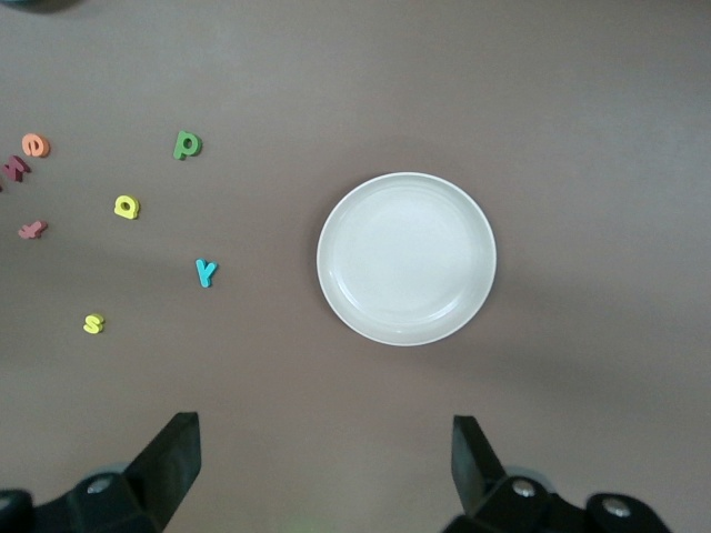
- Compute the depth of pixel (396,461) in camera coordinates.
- Around 56.8 cm.
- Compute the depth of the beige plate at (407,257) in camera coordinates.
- Around 49.8 cm.
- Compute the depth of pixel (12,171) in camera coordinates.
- Around 50.2 cm.
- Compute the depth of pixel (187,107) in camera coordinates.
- Around 47.9 cm.
